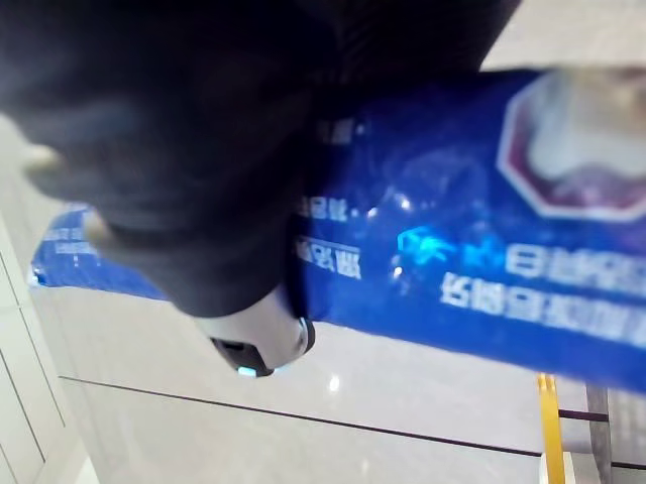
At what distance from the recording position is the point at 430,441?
42.8 centimetres

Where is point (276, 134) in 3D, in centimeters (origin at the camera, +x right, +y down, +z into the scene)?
(-0.8, -2.4, 6.2)

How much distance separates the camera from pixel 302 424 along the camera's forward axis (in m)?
0.52

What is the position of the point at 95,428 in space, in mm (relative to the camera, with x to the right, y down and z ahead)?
(-604, 485, 850)

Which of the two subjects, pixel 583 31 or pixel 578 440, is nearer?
pixel 583 31

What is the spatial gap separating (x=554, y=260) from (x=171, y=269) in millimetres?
79

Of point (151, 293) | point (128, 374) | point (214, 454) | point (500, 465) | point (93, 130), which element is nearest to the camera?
point (93, 130)

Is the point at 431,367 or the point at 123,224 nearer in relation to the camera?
the point at 123,224

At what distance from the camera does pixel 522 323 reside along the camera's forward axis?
0.06 m

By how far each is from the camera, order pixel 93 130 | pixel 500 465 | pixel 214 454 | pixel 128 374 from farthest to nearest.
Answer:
pixel 128 374 > pixel 214 454 > pixel 500 465 > pixel 93 130

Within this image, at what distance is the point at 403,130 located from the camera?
61 mm

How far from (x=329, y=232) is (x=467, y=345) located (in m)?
0.04

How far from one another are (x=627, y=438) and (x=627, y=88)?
46.2cm

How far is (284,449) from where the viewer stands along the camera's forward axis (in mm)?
554

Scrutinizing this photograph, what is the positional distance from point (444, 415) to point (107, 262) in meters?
0.44

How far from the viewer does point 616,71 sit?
4.6 cm

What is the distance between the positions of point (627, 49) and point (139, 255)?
0.44 meters

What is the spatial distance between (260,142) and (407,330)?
5.2 cm

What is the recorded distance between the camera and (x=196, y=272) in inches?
2.93

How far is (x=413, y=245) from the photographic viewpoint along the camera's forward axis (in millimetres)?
64

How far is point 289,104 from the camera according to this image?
0.203ft

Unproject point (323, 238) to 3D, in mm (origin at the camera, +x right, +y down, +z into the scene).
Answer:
(3, -4, 75)

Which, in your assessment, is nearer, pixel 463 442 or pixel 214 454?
pixel 463 442
